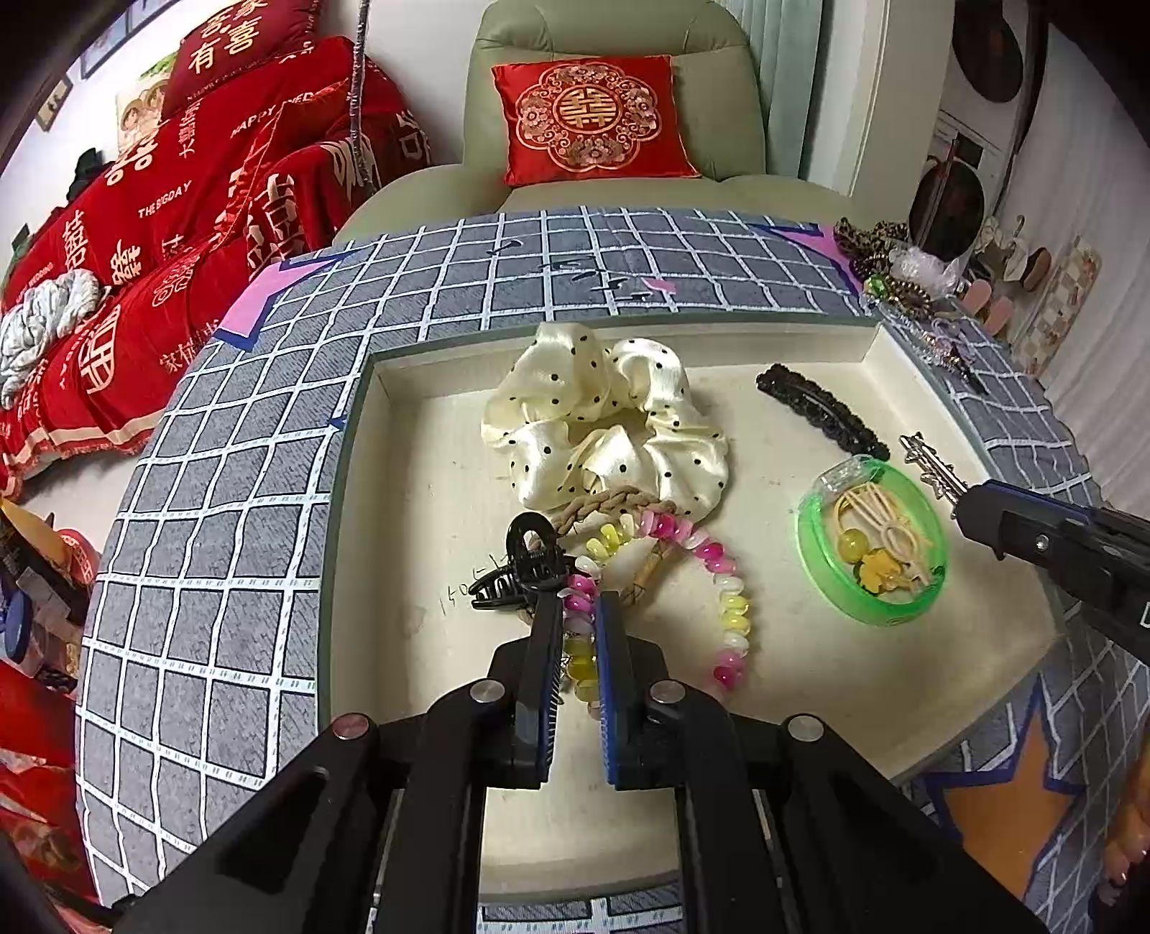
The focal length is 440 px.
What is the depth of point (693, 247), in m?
0.321
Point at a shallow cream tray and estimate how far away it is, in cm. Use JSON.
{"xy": [421, 504], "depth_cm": 17.5}
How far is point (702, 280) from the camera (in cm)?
28.6
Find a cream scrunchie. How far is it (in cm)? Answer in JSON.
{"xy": [565, 381], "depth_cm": 15.2}
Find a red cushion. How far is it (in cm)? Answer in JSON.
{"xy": [581, 118], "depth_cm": 68.2}
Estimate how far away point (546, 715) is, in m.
0.076
